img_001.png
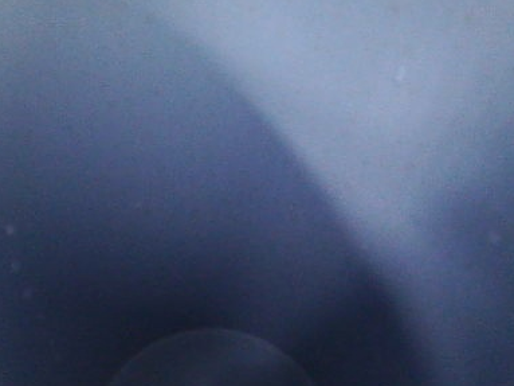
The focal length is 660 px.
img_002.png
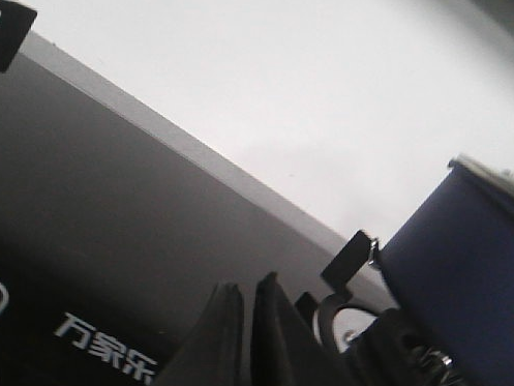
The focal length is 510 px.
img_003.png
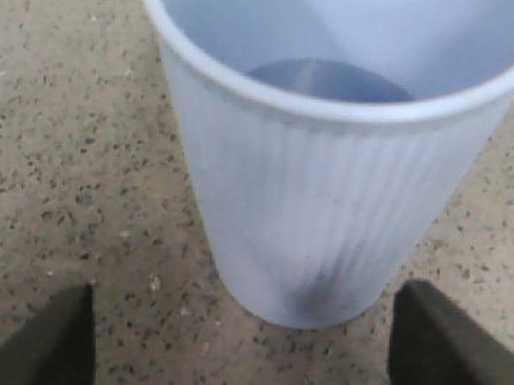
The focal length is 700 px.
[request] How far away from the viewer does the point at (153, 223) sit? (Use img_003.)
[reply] ~8.8 inches.
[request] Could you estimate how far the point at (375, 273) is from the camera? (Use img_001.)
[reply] ~4.7 inches.
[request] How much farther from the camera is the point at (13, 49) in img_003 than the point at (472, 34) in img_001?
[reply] 7.2 inches.
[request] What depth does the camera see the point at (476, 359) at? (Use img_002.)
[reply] ~10.5 inches.
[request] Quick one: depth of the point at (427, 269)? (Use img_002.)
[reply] ~11.6 inches.
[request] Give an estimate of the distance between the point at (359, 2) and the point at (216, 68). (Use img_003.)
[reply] ~2.8 inches.
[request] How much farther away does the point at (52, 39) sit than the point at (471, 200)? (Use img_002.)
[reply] ~8.4 inches.
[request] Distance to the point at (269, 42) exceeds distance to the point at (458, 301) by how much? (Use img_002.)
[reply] ~9.4 inches.
